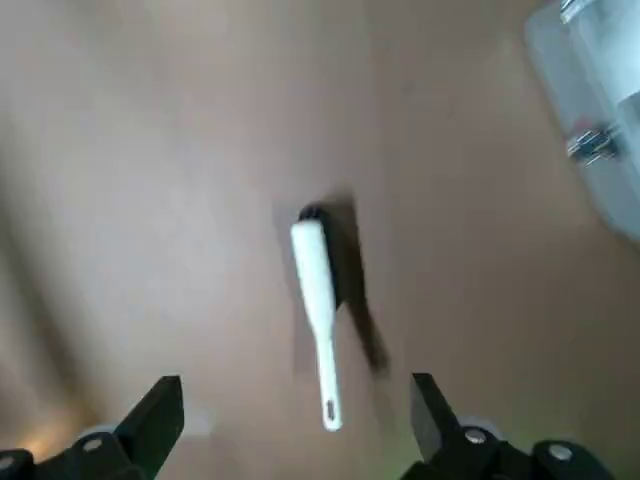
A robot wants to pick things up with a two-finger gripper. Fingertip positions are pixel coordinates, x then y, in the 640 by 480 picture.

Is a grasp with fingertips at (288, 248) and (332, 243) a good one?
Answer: No

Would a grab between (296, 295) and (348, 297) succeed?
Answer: Yes

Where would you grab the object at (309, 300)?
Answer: [[307, 317], [345, 315]]

